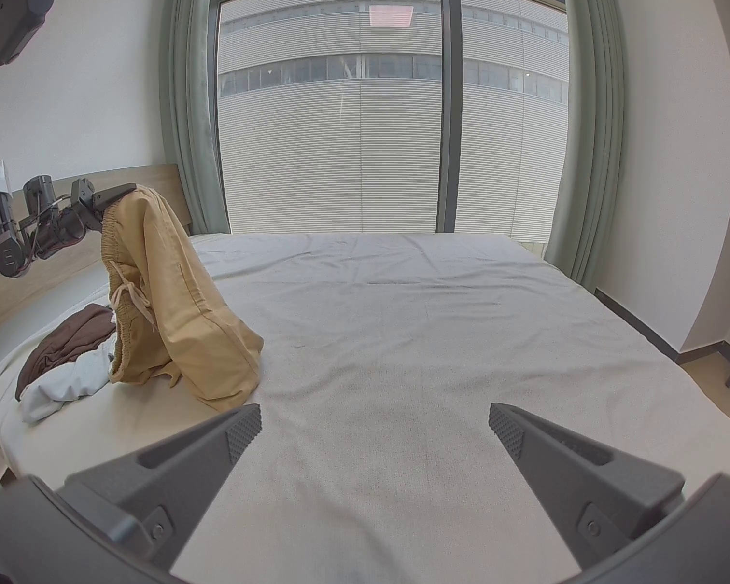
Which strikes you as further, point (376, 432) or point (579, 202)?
point (579, 202)

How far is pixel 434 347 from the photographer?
1.627 ft

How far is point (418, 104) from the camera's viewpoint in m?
1.21

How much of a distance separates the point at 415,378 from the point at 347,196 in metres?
1.30

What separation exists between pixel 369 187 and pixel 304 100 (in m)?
0.66

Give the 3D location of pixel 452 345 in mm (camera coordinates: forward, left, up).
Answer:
(500, -181, -112)

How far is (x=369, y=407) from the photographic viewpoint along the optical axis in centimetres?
37.3

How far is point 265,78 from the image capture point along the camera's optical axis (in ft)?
3.78

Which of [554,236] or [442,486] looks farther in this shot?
[554,236]

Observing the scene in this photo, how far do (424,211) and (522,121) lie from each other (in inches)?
32.02

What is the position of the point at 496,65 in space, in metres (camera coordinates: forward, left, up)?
(0.974, -0.730, 1.268)

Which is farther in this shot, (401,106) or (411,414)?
(401,106)

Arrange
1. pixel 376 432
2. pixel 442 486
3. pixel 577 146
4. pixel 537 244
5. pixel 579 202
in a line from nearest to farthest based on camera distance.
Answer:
pixel 442 486 < pixel 376 432 < pixel 577 146 < pixel 579 202 < pixel 537 244

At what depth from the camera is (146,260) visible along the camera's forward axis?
0.31 meters

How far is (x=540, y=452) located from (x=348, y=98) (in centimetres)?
164.5

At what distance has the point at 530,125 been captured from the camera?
109.0cm

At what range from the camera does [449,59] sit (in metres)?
0.98

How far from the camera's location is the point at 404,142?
1.31m

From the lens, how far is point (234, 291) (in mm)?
742

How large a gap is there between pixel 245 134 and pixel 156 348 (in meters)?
1.45

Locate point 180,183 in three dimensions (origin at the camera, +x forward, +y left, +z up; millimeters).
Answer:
(1271, 1163, 666)

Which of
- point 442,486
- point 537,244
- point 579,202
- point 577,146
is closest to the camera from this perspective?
point 442,486

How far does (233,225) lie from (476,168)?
5.212 feet
